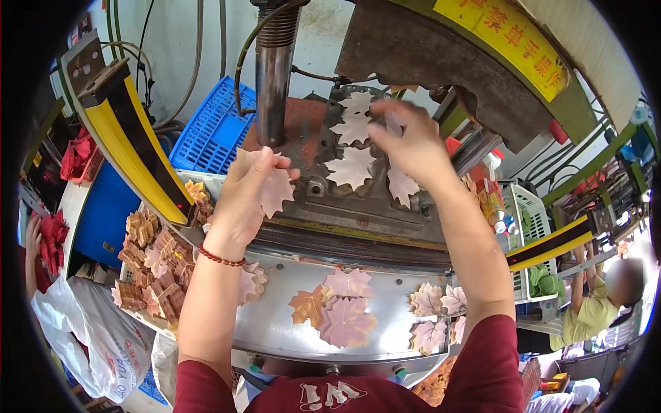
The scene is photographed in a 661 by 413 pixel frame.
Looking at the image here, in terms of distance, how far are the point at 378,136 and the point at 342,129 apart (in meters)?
0.130

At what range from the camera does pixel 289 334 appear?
13.19 inches

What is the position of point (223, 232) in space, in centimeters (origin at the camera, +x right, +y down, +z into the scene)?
(-13.1, 2.3, 20.7)

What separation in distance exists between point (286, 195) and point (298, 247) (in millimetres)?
126

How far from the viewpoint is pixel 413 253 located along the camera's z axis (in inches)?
15.96

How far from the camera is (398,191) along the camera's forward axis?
316mm

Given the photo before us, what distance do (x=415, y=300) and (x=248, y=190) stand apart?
0.391 meters

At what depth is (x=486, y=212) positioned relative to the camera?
0.479 m

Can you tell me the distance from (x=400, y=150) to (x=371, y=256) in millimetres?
222

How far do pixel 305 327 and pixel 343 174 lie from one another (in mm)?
281

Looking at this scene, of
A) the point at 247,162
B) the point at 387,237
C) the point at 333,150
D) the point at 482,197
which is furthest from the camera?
the point at 482,197

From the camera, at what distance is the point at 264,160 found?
0.701ft

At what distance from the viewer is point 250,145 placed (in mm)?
357

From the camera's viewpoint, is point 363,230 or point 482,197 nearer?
point 363,230

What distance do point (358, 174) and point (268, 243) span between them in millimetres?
195

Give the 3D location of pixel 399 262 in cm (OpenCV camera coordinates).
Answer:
(11.3, 10.2, 40.3)

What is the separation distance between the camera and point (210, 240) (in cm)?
20.4

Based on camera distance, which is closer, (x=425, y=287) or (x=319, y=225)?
(x=319, y=225)

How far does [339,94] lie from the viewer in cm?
39.8

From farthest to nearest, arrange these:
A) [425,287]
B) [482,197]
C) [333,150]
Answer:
[482,197]
[425,287]
[333,150]

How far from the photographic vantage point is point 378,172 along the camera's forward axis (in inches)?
11.61

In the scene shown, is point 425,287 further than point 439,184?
Yes

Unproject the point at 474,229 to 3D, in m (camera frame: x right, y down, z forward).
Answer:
(0.153, 0.020, 0.211)
